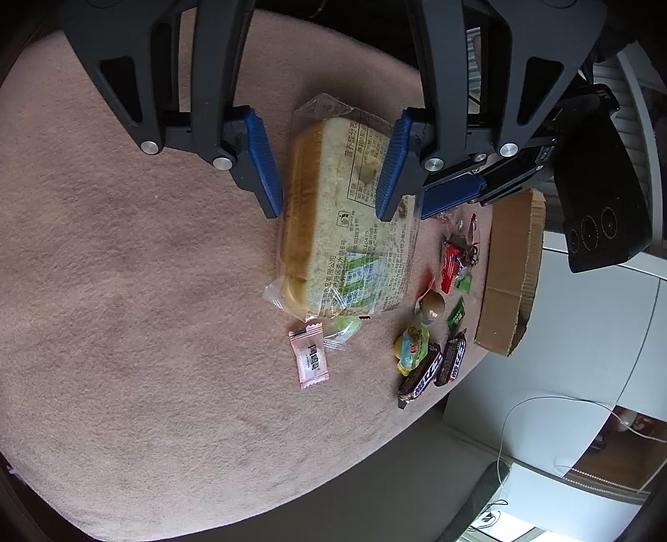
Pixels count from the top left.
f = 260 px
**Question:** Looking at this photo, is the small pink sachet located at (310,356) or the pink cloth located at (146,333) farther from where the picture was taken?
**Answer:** The small pink sachet.

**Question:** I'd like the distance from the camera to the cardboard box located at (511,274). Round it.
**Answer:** The cardboard box located at (511,274) sits about 29 cm away.

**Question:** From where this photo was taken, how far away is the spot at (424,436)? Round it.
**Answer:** It's 68 cm away.

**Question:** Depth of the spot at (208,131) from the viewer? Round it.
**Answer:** It's 6 cm away.

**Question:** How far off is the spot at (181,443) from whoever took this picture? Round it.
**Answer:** That's 11 cm.

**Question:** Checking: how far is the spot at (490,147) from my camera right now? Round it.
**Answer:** That's 6 cm.

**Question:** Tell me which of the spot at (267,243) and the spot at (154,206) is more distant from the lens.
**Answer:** The spot at (267,243) is farther.

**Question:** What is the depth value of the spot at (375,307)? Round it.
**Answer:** About 13 cm.

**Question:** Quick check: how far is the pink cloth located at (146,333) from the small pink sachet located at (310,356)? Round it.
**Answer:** My estimate is 10 cm.

